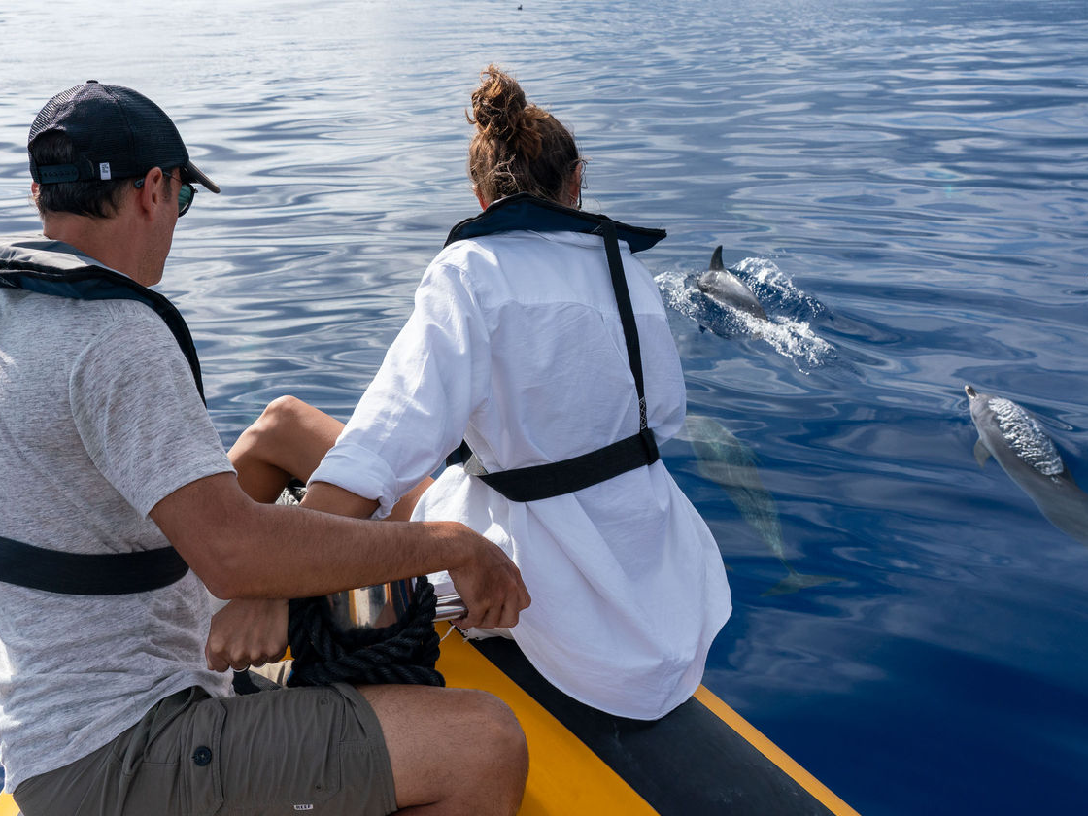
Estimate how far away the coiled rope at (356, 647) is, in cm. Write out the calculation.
Opposite edges: (288, 637), (440, 638)
Physical size: about 32.7 cm
Size in the image = sqrt((440 - 288)^2 + (638 - 637)^2) = 152 px
Focal length: about 1040 px
Depth = focal length * physical size / size in the image = 1040 * 32.7 / 152 = 223.7 cm
